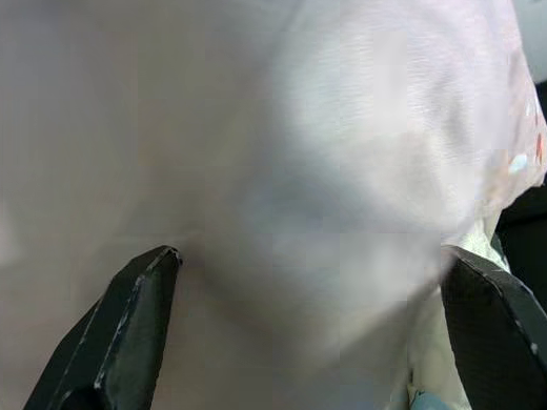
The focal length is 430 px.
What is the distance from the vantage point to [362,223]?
0.286 feet

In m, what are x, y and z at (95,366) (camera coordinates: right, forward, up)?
(-0.028, 0.066, -0.025)

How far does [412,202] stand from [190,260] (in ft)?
0.17

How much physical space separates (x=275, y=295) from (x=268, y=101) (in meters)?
0.04

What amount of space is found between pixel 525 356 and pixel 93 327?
7.4cm

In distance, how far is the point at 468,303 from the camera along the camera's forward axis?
0.09 meters

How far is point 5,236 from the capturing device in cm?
9.6

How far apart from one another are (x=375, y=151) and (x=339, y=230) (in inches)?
0.74

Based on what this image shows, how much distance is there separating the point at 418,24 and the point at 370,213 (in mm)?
42

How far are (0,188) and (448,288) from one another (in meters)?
0.10

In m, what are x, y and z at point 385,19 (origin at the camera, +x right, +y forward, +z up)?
(0.023, 0.089, 0.038)

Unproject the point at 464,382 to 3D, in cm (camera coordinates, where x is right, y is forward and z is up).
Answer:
(3.8, 8.4, -3.6)

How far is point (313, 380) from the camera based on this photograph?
9.5cm

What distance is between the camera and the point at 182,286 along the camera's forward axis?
0.10 meters

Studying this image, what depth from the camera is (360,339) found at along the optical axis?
0.10 m

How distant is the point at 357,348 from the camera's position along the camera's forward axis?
0.10 meters

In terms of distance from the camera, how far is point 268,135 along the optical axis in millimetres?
85

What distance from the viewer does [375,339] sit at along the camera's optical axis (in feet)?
0.31
